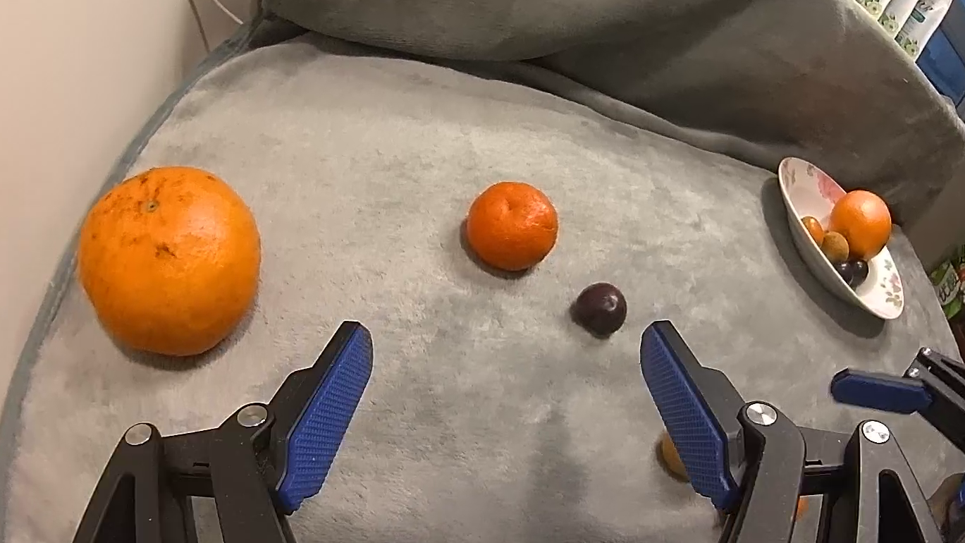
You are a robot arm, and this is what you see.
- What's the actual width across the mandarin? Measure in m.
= 0.041
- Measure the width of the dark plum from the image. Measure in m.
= 0.025
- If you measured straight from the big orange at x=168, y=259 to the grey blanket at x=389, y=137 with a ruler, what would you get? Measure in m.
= 0.143
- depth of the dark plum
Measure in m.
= 0.184
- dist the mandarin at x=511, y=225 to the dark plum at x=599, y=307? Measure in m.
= 0.053
